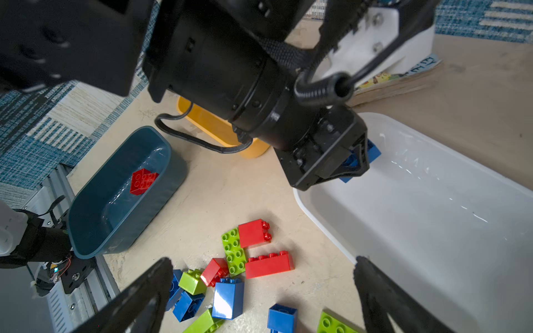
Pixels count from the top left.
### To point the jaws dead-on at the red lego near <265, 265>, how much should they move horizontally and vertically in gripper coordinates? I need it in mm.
1 millimetre to the right and 151 millimetres down.

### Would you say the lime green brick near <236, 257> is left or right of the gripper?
Left.

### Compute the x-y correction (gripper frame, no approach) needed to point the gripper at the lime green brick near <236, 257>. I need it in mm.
46 millimetres to the left and 172 millimetres down.

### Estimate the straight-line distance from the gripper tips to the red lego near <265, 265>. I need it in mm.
~191 millimetres.

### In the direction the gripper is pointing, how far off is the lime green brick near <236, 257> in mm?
~146 millimetres.

